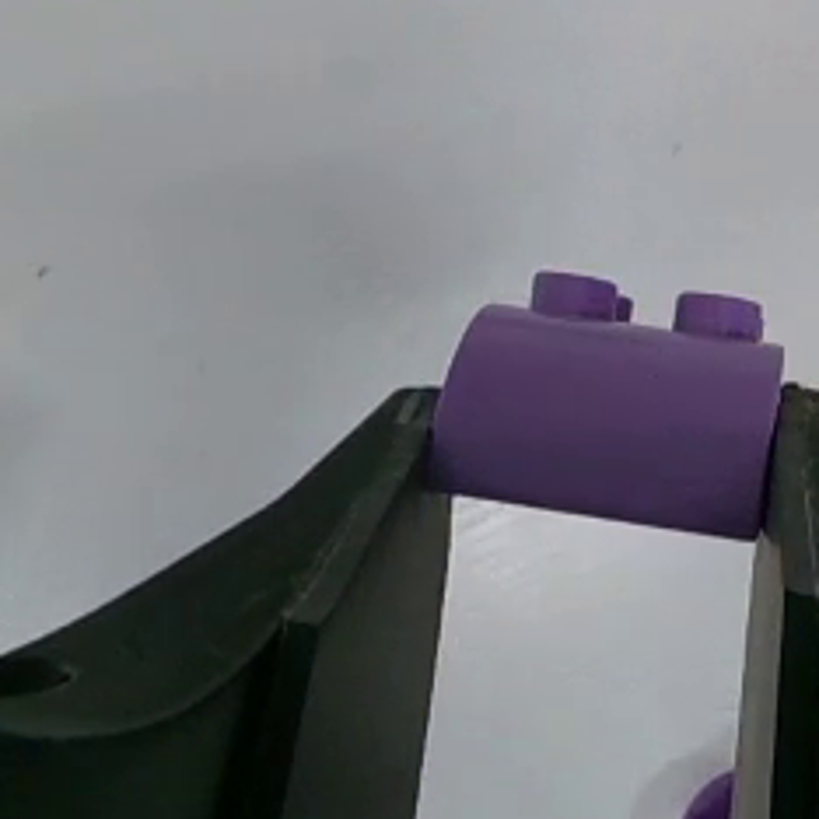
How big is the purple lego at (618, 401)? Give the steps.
Physical size ≈ 3.1 cm
Endpoints: (448, 377), (770, 423)
Size in pixels = √((770 − 448)² + (423 − 377)²) = 325 px
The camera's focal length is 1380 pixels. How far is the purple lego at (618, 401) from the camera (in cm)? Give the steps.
Depth = focal length × physical size / size in pixels = 1380 × 3.1 / 325 = 13.2 cm
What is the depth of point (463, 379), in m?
0.13
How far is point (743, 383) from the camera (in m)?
0.13
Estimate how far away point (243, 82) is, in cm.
30.6
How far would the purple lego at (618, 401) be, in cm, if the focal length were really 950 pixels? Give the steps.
Depth = focal length × physical size / size in pixels = 950 × 3.1 / 325 = 9.1 cm
